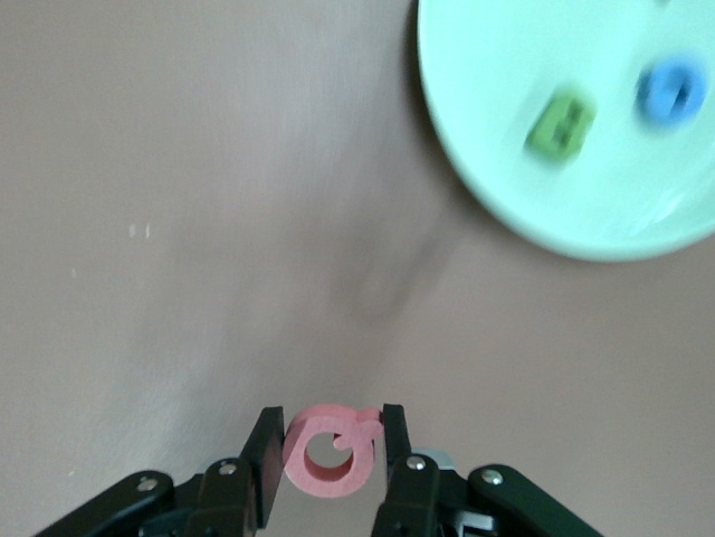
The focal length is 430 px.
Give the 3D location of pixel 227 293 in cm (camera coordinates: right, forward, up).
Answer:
(-6.6, 21.6, -1.2)

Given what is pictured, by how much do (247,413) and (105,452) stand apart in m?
0.08

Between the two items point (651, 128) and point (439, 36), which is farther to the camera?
point (651, 128)

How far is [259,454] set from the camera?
0.12 metres

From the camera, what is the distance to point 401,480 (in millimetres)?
109

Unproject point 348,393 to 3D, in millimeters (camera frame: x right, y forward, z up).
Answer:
(-6, 232, -66)

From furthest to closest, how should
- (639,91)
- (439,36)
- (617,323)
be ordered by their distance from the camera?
(617,323) > (639,91) > (439,36)

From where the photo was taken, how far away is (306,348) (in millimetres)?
225

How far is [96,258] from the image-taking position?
207 millimetres

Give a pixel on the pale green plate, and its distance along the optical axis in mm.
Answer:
(580, 145), 208 mm

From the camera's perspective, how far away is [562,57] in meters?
0.21

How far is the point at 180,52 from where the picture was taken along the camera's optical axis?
0.635ft

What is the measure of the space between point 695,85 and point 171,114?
251mm

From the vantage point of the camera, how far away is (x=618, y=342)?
24.2cm

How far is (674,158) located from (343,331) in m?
0.19

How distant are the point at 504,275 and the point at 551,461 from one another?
11.8cm

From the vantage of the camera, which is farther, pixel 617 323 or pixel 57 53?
pixel 617 323

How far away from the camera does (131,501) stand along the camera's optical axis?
10.0 centimetres
